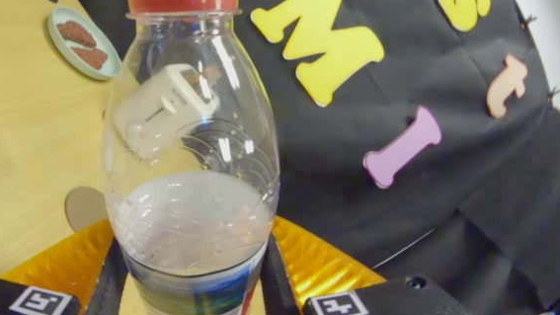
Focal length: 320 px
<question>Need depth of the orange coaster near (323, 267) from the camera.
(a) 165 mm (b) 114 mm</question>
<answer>(b) 114 mm</answer>
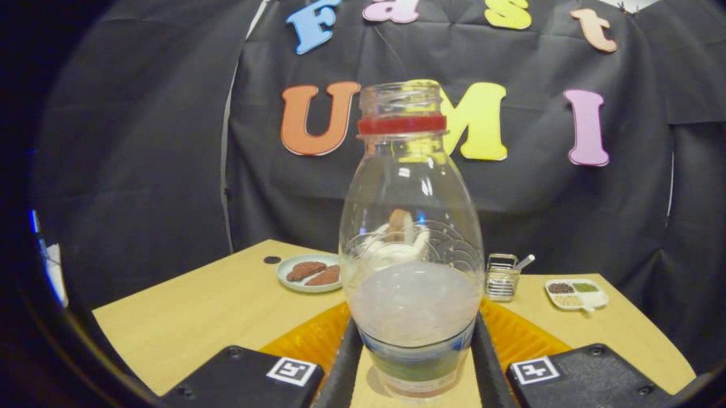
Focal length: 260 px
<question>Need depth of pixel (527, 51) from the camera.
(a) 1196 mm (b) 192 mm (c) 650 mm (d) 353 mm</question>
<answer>(c) 650 mm</answer>
